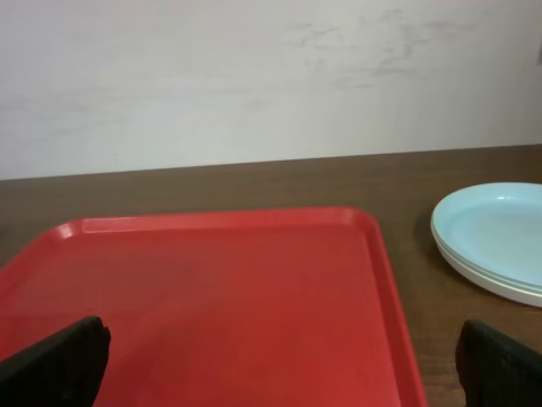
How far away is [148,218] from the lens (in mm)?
483

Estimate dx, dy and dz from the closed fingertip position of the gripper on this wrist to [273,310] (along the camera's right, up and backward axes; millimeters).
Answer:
(1, -64, -242)

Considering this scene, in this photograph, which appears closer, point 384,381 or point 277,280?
point 384,381

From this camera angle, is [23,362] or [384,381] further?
[384,381]

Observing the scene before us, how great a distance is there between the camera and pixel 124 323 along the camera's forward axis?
34.1cm

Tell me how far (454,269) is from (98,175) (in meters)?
0.594

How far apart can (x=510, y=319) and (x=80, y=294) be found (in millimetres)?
408

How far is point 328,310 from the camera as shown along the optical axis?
0.330m

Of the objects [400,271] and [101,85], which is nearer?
[400,271]

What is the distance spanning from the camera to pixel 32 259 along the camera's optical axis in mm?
438

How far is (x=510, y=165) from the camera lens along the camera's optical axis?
0.544 meters

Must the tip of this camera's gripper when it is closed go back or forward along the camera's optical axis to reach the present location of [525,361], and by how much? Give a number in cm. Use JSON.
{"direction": "back", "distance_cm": 2.6}

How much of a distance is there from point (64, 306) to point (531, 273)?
1.493 ft

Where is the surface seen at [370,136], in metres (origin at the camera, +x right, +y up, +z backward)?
(0.169, 0.113, -0.613)

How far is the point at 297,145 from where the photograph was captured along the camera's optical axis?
62.6cm

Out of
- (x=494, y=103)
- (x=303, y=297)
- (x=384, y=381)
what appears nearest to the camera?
(x=384, y=381)

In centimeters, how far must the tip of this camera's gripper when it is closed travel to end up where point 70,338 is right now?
4.8

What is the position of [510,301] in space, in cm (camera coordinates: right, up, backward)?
(21.2, -8.6, -31.6)

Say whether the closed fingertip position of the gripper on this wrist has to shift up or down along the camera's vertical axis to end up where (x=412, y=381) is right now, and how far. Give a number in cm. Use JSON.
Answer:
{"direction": "down", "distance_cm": 8.4}

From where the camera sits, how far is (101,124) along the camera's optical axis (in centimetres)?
62.9

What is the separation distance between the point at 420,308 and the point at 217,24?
466mm

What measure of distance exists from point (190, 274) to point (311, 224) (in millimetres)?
158

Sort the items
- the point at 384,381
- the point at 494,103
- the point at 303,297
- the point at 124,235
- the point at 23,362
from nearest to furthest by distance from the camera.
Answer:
the point at 23,362
the point at 384,381
the point at 303,297
the point at 124,235
the point at 494,103

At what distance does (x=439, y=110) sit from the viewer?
1.922 feet

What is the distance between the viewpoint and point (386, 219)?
45.1 centimetres

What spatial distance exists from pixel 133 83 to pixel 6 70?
0.207m

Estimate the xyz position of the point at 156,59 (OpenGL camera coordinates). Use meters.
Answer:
(-0.177, 0.222, -0.567)
